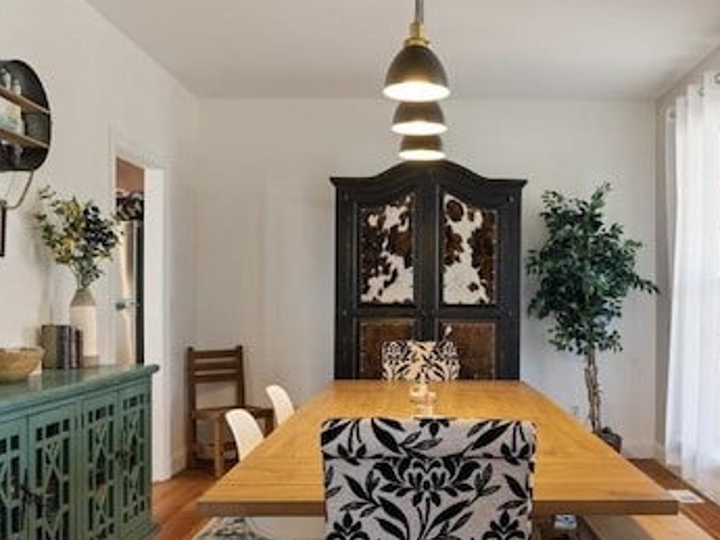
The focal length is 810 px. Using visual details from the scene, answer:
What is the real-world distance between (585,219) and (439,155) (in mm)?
1868

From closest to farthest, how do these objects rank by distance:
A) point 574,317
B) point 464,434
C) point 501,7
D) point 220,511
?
point 464,434 → point 220,511 → point 501,7 → point 574,317

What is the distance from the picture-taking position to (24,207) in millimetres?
3434

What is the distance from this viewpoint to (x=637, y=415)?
564 cm

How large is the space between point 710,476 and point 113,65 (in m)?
3.87

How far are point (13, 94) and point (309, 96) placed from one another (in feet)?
9.15

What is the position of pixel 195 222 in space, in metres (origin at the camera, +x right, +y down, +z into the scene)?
(-1.14, -0.33, 5.86)

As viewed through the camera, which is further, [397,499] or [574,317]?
[574,317]

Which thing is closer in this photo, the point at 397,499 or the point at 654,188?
the point at 397,499

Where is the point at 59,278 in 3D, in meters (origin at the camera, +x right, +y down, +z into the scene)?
(-1.31, 0.04, 3.72)

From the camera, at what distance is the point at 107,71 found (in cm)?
432

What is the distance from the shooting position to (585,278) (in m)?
5.06

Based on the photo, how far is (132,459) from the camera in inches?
138

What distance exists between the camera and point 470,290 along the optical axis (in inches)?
202

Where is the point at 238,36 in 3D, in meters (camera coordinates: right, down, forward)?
(-0.63, -1.24, 4.45)

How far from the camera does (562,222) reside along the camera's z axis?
17.3 feet

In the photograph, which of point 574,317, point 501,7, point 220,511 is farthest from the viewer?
point 574,317

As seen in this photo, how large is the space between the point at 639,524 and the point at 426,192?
295 cm

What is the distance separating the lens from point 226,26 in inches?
169

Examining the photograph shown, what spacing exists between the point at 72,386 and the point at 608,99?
13.7ft

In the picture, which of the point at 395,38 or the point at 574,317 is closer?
the point at 395,38

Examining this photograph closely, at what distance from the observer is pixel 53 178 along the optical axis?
12.1ft

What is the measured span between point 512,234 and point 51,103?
9.02 feet
